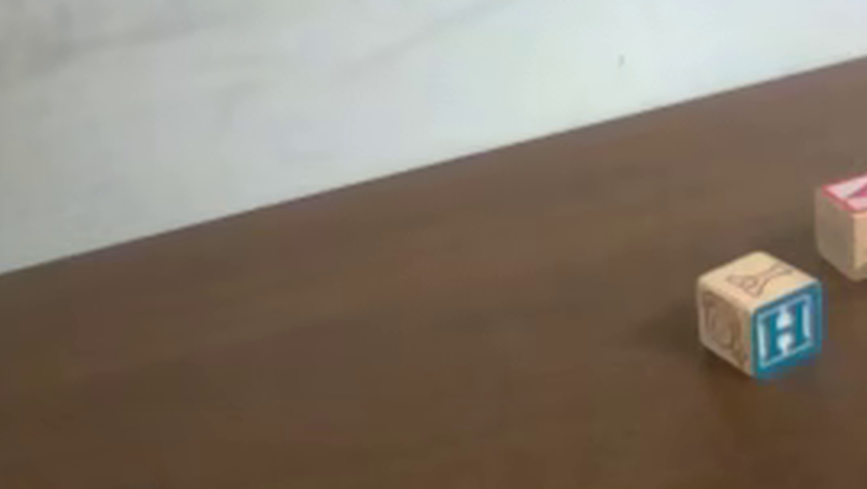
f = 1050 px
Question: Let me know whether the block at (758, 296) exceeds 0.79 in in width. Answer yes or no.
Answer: Yes.

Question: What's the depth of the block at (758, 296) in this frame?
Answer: 0.373 m.

